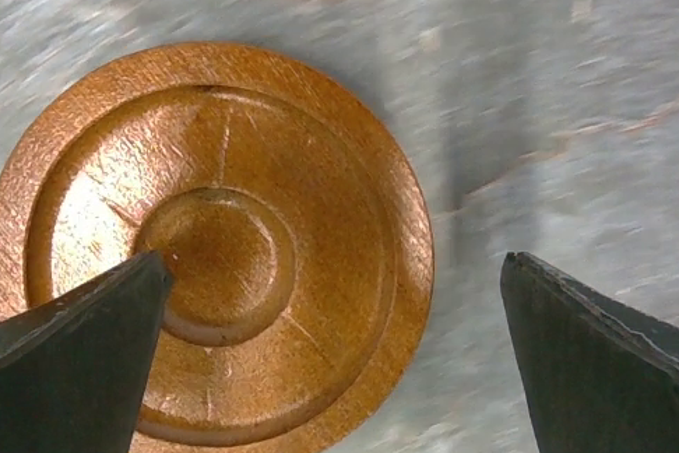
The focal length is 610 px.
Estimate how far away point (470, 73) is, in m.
0.155
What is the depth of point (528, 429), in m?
0.167
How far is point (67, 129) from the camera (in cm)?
14.2
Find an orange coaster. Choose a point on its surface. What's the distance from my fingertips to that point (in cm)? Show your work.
Where the fingertips would meet: pixel (329, 264), depth ≈ 15.0 cm
Orange coaster: pixel (206, 155), depth ≈ 14.8 cm
Ahead = object depth − fingertip depth = 14.8 − 15.0 = -0.2 cm
Right of the fingertips ≈ -3.0 cm
Down from the fingertips ≈ -2.7 cm
Total distance = √(ahead² + right² + down²) = √((-0.2)² + (-3.0)² + (-2.7)²) = 4.0 cm
